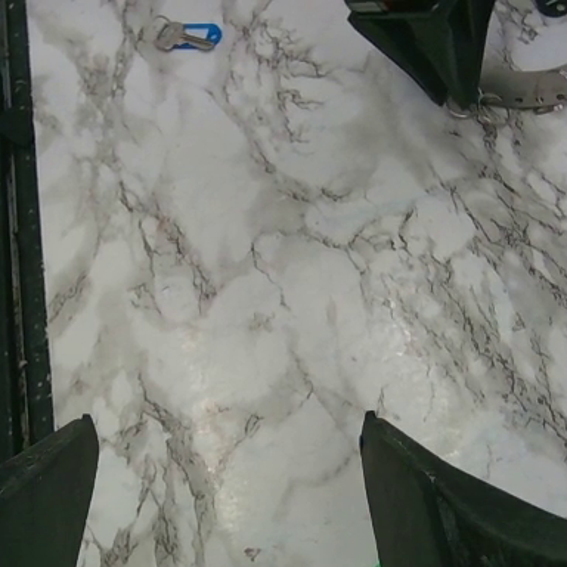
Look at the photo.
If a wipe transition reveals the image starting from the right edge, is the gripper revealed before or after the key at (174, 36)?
Before
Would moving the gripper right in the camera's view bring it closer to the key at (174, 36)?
No
